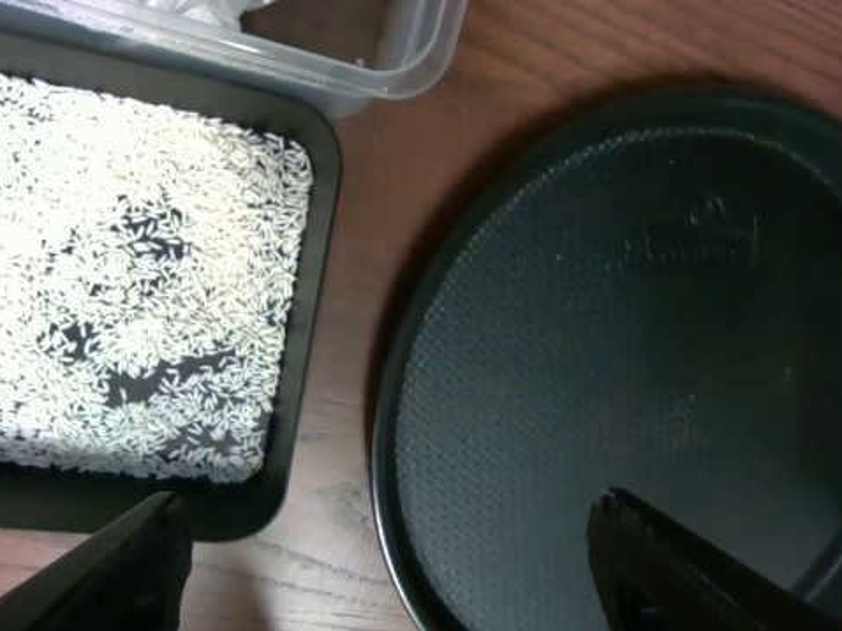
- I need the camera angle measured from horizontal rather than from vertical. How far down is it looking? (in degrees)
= 73
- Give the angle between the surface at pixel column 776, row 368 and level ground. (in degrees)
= 1
